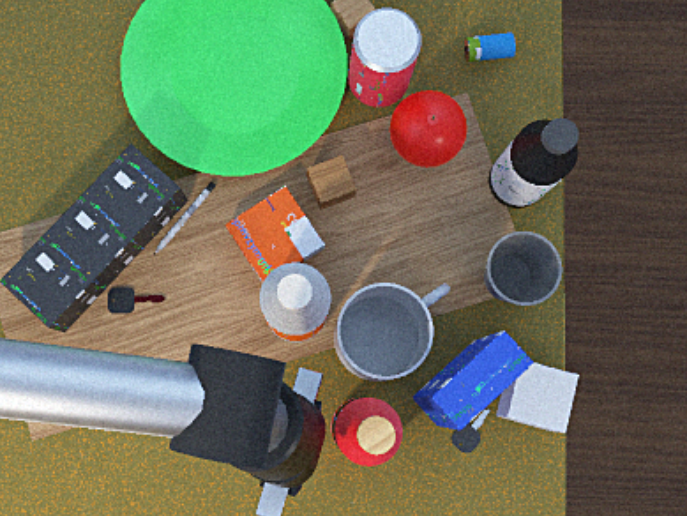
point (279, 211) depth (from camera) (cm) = 101.5
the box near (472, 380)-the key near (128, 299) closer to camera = box
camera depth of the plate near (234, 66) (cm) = 106.4
